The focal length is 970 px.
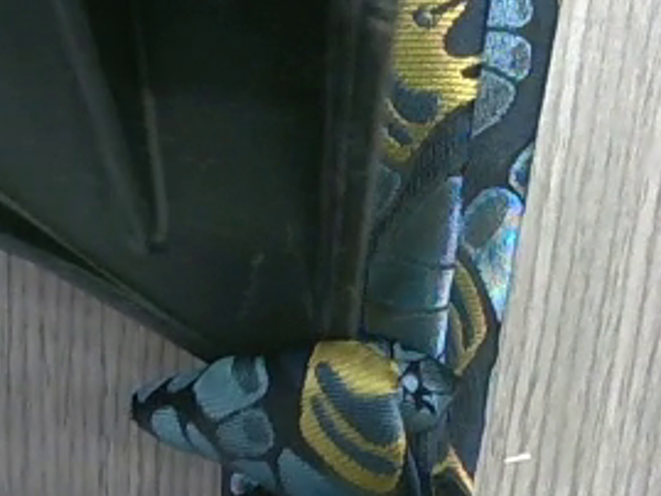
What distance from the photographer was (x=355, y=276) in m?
0.109

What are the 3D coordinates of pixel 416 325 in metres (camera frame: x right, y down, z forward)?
(0.012, 0.011, 0.135)

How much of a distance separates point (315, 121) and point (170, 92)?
1.3cm

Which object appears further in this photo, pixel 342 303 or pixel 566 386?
pixel 566 386

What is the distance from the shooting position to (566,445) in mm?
154

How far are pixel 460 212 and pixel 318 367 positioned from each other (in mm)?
32

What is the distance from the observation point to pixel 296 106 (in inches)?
3.55

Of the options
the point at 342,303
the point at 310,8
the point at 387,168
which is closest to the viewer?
the point at 310,8

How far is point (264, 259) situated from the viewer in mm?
109

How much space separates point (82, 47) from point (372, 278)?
6.2 cm

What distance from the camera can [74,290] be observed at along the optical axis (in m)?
0.146

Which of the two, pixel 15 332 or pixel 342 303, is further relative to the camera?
pixel 15 332

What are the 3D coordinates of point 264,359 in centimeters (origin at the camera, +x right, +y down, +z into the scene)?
(-0.8, 1.4, 12.3)

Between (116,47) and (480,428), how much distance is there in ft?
0.292

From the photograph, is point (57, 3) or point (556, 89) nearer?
point (57, 3)

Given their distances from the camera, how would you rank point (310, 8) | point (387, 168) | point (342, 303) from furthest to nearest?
point (387, 168) → point (342, 303) → point (310, 8)

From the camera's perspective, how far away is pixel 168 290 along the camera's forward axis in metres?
0.114

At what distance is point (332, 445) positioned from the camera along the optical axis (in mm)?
118

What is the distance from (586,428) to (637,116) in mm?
50

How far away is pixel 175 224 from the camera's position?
0.105 meters

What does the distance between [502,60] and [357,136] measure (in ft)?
0.173

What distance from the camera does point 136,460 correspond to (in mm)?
151

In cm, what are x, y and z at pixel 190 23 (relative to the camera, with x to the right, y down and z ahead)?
(-1.1, -1.8, 8.3)
